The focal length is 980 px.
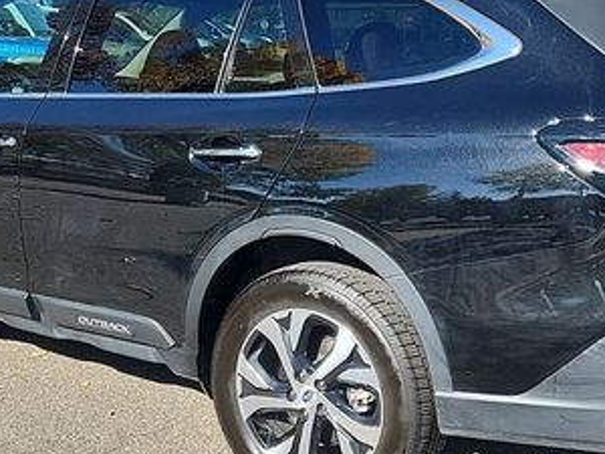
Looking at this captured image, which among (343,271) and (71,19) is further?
(71,19)

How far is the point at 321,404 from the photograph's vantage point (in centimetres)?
303

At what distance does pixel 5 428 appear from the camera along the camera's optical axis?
373 cm

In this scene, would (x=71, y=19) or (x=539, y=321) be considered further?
(x=71, y=19)

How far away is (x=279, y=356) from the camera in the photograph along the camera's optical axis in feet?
10.2

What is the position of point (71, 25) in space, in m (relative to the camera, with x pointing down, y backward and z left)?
(-0.76, -3.71, 0.87)

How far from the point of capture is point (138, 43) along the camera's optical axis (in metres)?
3.54

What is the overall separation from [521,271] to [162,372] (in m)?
2.19

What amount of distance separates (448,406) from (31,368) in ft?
7.47

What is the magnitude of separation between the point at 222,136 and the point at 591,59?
1.14 m

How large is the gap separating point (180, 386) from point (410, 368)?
1625mm

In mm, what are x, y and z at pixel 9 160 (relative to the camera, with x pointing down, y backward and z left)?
(-248, -3651, 1097)

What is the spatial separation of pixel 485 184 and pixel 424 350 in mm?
523

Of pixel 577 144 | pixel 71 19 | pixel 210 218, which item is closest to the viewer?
pixel 577 144

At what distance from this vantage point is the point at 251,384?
3.17 metres

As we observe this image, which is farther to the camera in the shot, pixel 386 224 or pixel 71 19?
pixel 71 19

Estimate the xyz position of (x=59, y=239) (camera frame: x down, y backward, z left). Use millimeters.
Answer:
(45, -3561, 888)

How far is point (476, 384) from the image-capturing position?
9.01 feet

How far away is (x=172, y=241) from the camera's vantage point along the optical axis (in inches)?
128

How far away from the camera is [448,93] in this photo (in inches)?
109

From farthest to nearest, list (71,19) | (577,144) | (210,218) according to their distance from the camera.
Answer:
(71,19) → (210,218) → (577,144)

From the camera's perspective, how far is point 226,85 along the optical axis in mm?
3226

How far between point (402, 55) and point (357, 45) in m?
0.16
